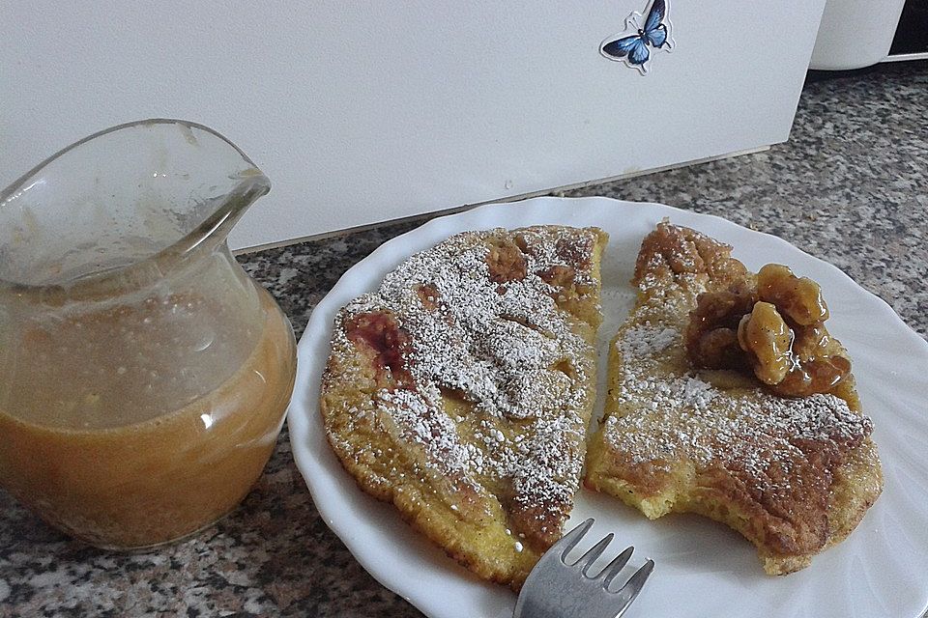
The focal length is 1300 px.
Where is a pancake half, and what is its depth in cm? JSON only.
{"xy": [472, 391], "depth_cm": 34.9}
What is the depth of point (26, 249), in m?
0.31
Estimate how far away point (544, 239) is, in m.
0.40
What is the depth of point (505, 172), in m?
0.42
